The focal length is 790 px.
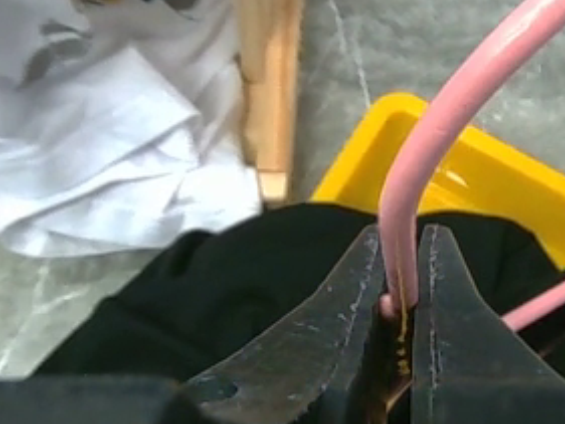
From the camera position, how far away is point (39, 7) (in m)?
0.370

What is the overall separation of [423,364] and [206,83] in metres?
0.416

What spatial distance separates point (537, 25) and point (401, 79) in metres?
0.426

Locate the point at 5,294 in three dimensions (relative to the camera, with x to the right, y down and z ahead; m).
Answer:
(-0.146, 0.043, 0.465)

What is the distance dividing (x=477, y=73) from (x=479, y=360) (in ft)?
0.106

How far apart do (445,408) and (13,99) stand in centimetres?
39.8

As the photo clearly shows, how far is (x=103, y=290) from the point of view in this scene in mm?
463

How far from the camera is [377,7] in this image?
0.524 meters

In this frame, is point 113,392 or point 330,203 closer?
point 113,392

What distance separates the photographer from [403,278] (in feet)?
0.389

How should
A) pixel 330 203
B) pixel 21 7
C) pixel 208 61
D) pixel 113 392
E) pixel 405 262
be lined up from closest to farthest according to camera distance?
1. pixel 113 392
2. pixel 405 262
3. pixel 21 7
4. pixel 330 203
5. pixel 208 61

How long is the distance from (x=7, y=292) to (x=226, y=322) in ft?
0.511

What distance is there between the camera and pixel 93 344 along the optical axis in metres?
0.387

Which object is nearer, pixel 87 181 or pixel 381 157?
pixel 87 181

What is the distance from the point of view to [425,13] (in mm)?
521

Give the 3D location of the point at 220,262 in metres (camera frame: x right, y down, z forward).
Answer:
(-0.028, 0.023, 0.385)

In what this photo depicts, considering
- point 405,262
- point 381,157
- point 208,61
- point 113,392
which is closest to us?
point 113,392

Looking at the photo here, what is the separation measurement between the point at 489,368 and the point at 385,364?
0.086ft

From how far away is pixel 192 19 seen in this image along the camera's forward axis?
0.482 meters

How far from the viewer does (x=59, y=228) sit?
0.424 metres

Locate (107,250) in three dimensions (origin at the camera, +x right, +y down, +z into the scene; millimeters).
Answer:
(-89, 19, 438)

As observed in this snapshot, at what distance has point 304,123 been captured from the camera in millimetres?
494

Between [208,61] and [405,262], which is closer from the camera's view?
[405,262]
